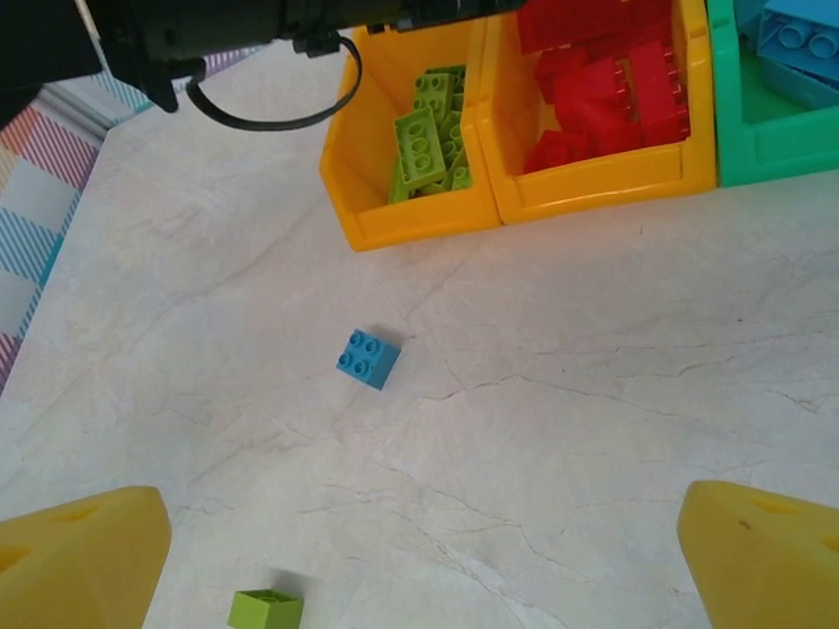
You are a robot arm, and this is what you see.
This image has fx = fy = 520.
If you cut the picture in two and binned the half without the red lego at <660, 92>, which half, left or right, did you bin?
Left.
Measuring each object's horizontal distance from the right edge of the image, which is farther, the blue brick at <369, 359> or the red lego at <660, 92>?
The blue brick.
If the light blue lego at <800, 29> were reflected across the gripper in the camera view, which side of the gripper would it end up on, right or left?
Left.
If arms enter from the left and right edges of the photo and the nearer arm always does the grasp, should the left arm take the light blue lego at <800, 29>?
No.
